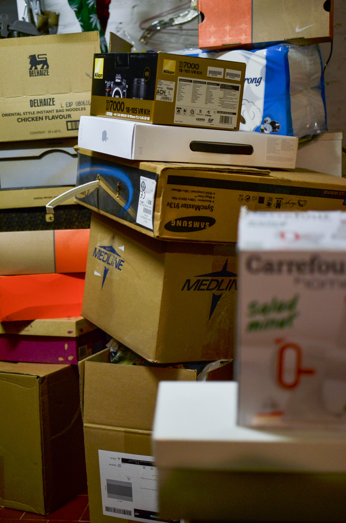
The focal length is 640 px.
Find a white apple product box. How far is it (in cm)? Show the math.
Location: (186, 144)
Endpoints: (79, 133), (296, 154)
Apparent size = √((296 − 79)² + (154 − 133)²) = 218 px
Actual size ≈ 43.1 cm
Depth = focal length × actual size / apparent size = 640 × 43.1 / 218 = 126.5 cm
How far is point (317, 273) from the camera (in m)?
0.759
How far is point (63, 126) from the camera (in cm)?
166.1
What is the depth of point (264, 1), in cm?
152.4
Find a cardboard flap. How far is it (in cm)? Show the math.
Location: (124, 392)
Endpoints: (84, 399), (195, 379)
Apparent size = √((195 − 84)² + (399 − 379)²) = 113 px
Actual size ≈ 23.5 cm
Depth = focal length × actual size / apparent size = 640 × 23.5 / 113 = 133.1 cm
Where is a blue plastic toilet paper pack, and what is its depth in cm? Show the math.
Location: (280, 89)
Endpoints: (188, 49), (326, 122)
Apparent size = √((326 − 188)² + (122 − 49)²) = 156 px
Actual size ≈ 37.2 cm
Depth = focal length × actual size / apparent size = 640 × 37.2 / 156 = 152.6 cm
